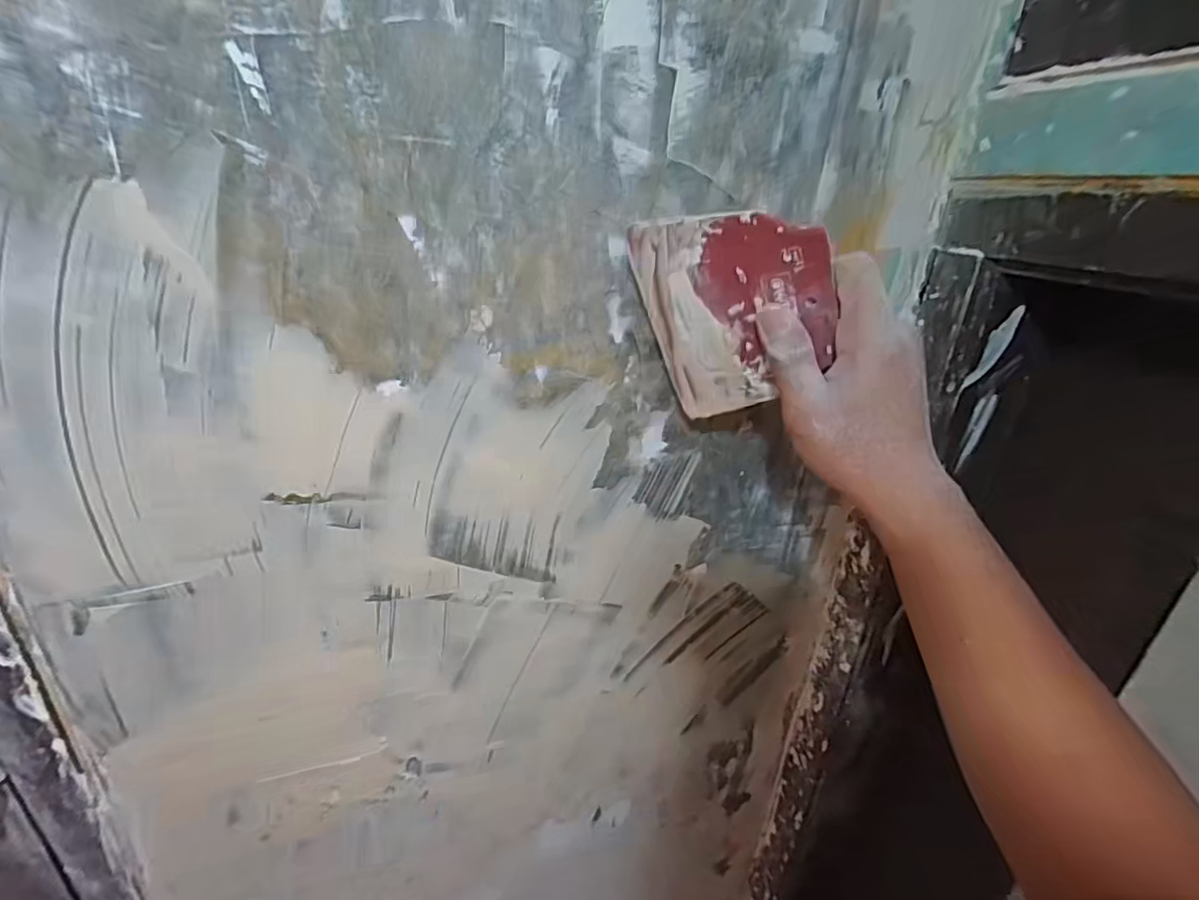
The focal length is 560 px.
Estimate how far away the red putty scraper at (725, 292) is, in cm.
31.5
